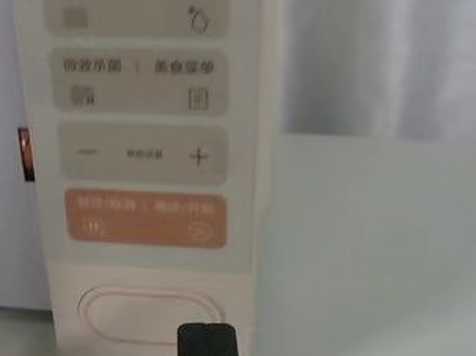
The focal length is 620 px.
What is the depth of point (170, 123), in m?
0.206
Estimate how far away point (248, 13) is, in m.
0.187
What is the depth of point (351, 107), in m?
0.551
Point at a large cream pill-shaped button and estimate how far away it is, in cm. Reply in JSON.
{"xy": [121, 314], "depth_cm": 24.5}
